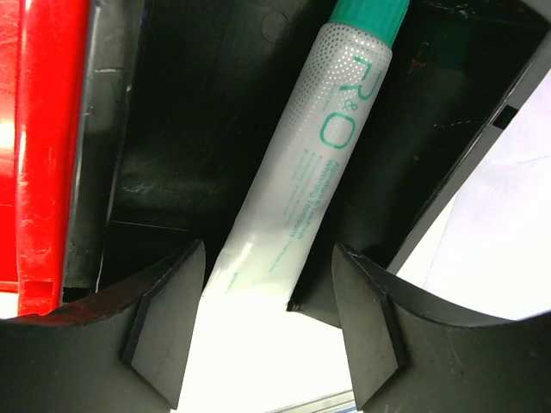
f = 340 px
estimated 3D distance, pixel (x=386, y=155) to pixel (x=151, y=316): 11.0 cm
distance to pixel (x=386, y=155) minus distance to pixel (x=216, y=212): -4.2 cm
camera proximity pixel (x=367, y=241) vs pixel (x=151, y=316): pixel (x=151, y=316)
